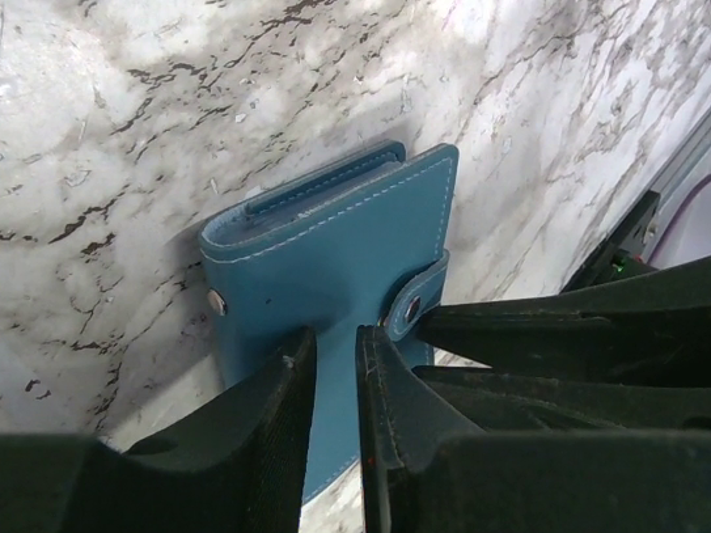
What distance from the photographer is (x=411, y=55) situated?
0.524 ft

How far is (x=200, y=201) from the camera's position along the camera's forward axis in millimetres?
125

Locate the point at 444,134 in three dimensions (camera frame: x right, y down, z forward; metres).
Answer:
(0.030, -0.044, 0.190)

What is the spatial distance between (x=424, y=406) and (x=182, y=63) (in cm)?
7.7

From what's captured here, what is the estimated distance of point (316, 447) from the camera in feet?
0.563

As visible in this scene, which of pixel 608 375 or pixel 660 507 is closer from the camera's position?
pixel 660 507

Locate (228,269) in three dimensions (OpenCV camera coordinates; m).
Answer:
(-0.027, 0.001, 0.120)

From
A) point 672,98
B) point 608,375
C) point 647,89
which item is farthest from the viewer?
point 672,98

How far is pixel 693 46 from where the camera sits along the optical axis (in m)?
0.391

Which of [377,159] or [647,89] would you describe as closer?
[377,159]

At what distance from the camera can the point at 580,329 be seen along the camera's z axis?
17.0 centimetres

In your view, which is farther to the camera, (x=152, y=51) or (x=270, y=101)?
(x=270, y=101)

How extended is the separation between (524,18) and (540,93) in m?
0.041

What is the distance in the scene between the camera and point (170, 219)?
12.1 cm

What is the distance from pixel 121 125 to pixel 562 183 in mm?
248

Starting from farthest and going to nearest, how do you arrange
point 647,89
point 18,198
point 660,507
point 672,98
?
point 672,98
point 647,89
point 18,198
point 660,507

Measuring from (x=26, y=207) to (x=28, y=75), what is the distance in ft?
0.073

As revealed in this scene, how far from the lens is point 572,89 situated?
25.8cm

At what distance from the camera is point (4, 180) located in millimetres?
93

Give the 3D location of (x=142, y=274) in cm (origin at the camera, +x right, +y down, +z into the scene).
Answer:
(-4.5, 0.2, 12.1)

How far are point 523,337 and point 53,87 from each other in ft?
0.471

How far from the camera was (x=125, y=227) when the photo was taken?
114 mm
